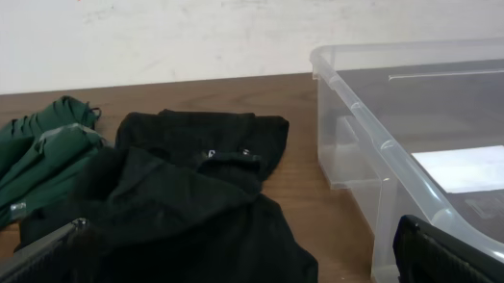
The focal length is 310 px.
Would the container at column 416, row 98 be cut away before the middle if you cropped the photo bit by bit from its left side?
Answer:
no
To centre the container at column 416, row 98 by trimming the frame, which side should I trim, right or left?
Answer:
left
